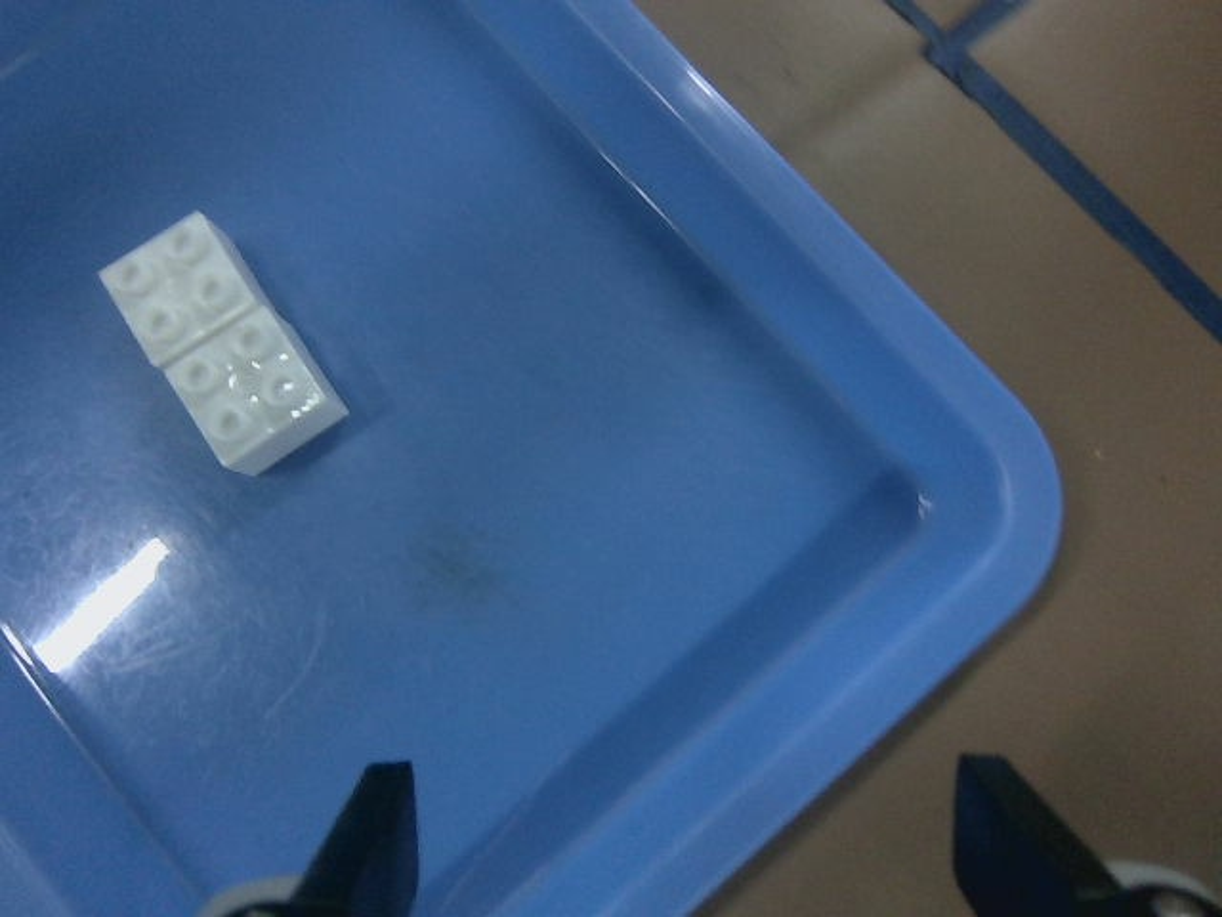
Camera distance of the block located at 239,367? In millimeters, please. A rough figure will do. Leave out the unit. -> 234
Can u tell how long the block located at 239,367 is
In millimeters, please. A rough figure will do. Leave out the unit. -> 68
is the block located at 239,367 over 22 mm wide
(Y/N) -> Y.
